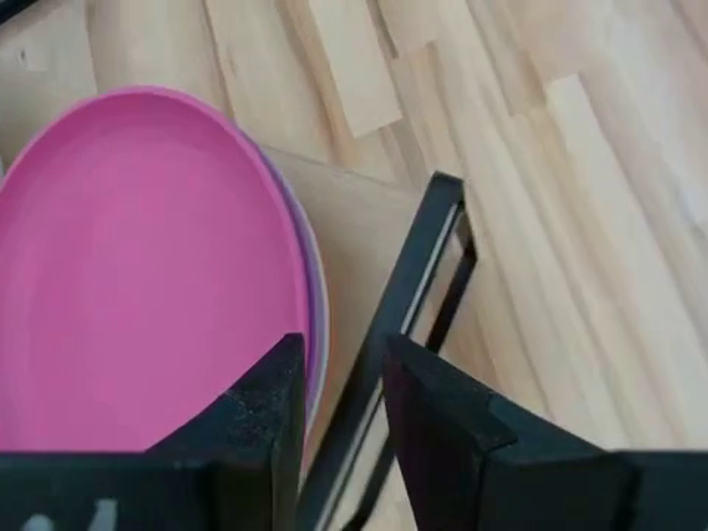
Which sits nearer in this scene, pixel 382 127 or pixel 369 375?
pixel 369 375

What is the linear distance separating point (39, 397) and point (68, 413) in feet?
0.063

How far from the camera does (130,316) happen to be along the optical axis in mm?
202

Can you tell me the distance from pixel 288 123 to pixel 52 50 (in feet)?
0.984

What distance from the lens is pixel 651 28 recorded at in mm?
337

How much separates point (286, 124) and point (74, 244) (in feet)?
0.735

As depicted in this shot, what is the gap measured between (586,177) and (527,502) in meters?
0.321

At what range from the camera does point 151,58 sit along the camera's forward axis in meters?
0.445

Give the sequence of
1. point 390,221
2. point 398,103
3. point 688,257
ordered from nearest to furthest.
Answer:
point 390,221 → point 688,257 → point 398,103

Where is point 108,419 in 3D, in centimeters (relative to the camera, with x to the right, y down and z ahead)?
(-10.6, 6.7, 19.6)

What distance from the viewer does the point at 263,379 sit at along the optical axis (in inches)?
3.09

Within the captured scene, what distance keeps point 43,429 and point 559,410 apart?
292 mm

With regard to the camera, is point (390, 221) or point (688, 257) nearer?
point (390, 221)

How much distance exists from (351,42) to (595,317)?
27.5cm

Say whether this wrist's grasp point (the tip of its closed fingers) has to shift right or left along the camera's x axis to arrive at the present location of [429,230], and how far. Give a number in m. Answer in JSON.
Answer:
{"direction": "right", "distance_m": 0.027}

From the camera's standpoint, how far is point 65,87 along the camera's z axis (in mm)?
282

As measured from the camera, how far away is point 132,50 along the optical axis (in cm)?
45.1

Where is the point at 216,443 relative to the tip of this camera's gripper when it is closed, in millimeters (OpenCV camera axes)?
(-16, 3, -51)

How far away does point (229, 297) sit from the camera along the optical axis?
7.09 inches

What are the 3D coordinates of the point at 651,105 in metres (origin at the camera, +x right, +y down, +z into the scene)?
(0.191, -0.104, 0.330)

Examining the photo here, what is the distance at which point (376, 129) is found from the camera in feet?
1.232

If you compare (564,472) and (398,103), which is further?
(398,103)

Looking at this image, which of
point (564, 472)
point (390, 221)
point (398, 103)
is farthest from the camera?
point (398, 103)

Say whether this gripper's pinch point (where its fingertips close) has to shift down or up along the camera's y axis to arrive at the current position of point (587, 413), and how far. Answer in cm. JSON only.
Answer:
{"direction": "down", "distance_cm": 7.3}

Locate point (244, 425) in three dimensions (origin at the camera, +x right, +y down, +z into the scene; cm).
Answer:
(-1.5, 2.1, 6.3)

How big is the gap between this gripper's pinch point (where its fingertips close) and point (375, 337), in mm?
63

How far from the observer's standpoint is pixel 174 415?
0.182 metres
